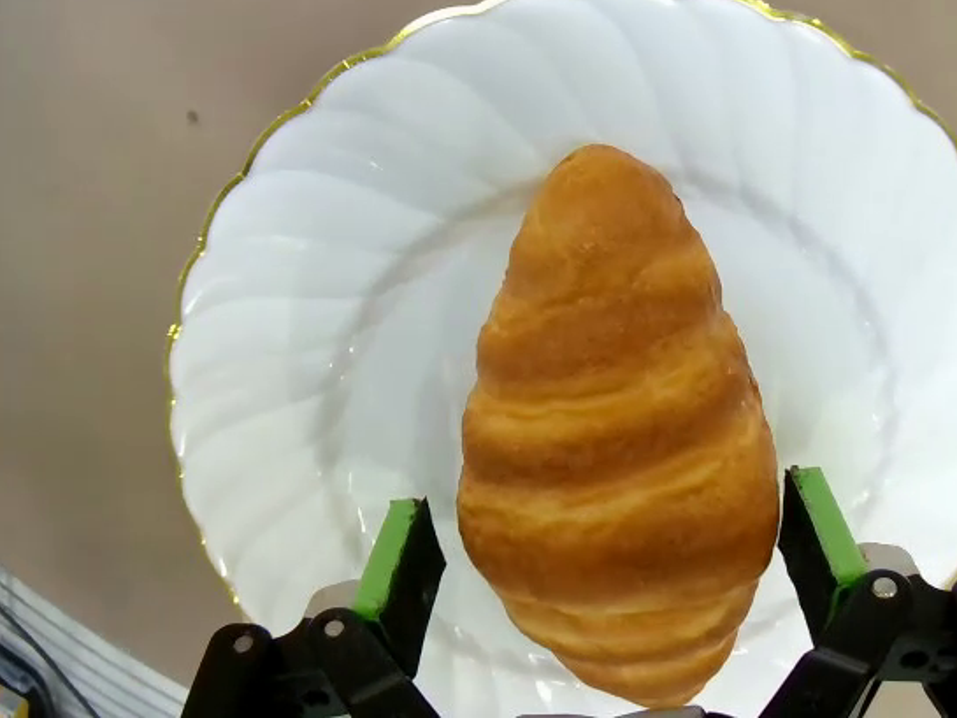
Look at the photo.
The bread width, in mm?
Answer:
62 mm.
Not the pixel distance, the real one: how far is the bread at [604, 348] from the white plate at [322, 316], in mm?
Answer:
64 mm.
